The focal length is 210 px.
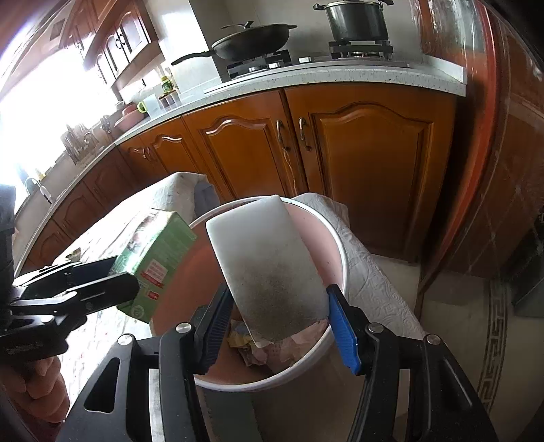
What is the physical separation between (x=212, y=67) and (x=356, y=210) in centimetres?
92.6

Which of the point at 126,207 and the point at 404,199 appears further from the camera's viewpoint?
the point at 404,199

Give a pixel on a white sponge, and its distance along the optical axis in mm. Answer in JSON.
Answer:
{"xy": [269, 269], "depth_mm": 111}

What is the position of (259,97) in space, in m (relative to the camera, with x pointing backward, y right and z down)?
(-0.507, -0.049, -0.391)

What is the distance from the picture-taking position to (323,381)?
258 millimetres

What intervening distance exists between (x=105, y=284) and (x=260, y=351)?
24.4 cm

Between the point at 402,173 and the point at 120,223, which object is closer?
the point at 120,223

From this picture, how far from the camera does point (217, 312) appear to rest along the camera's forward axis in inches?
3.49

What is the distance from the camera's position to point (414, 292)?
70.0cm

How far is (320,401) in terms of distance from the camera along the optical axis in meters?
0.242

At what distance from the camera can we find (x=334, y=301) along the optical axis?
10.0cm

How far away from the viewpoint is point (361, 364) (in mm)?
62

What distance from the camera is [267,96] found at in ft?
1.629

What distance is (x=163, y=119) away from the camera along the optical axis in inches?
28.50

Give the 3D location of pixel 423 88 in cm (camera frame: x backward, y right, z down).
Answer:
(-29.2, 32.8, -32.3)

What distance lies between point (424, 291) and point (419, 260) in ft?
0.500

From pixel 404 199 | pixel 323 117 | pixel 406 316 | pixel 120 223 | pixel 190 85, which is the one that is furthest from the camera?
pixel 190 85

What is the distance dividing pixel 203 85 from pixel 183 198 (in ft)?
2.848
